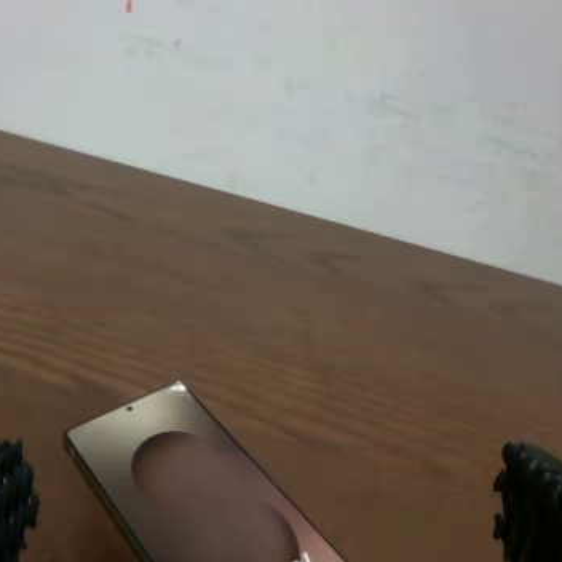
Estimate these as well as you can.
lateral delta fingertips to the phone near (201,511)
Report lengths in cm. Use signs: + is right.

-3.6

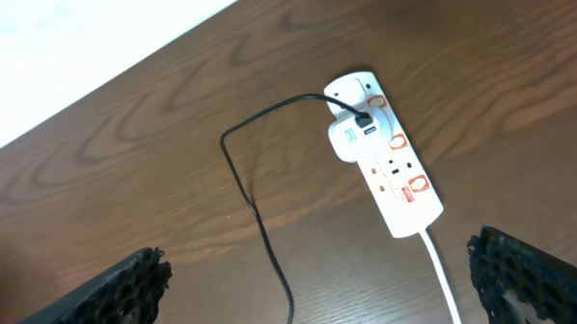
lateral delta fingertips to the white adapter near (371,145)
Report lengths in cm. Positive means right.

7.1

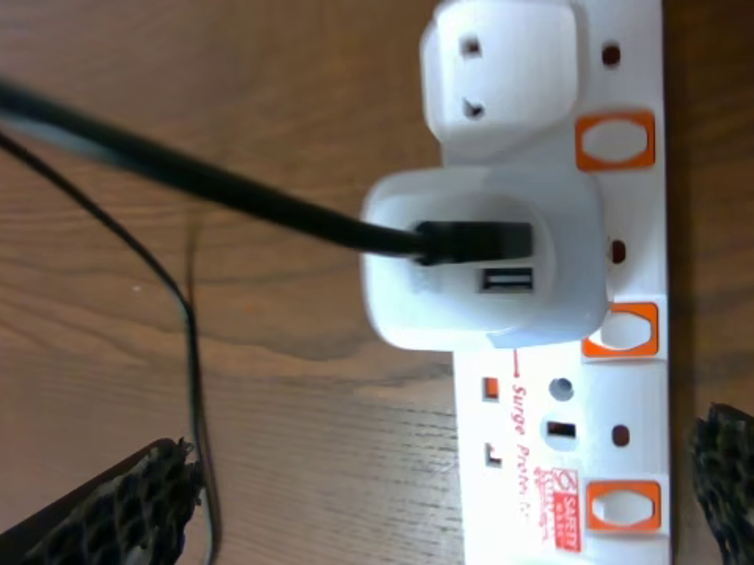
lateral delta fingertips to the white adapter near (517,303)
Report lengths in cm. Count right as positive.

2.3

